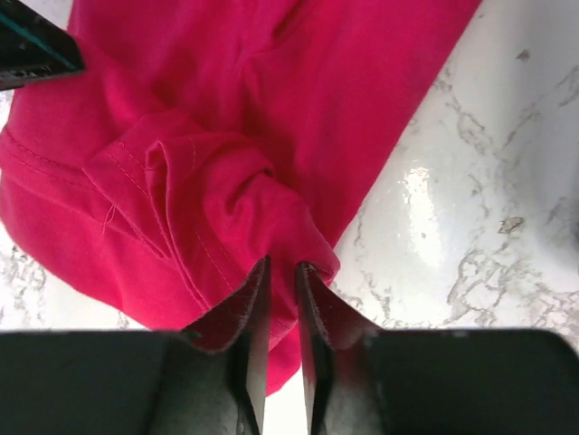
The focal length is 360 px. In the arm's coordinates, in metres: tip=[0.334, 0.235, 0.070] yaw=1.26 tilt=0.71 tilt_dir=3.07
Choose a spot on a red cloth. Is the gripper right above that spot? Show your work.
Red cloth: at (223, 135)
Going straight down, the gripper lands at: (285, 265)
Offset right in the image ≈ -0.033 m
Offset up in the image ≈ 0.056 m
Image right, in the arm's axes = (cos(yaw), sin(yaw)) = (cos(1.26), sin(1.26)) = (0.306, 0.952)
Image up, in the arm's axes = (-sin(yaw), cos(yaw)) = (-0.952, 0.306)
Move = offset right × image right + offset up × image up = -0.033 × (0.306, 0.952) + 0.056 × (-0.952, 0.306) = (-0.063, -0.014) m
Goal = tip + move = (0.334, 0.235) + (-0.063, -0.014) = (0.271, 0.221) m
Distance to move = √((-0.063)² + (-0.014)²) = 0.065 m
Lined up (within 0.02 m)? 0.065 ≥ 0.02, so no
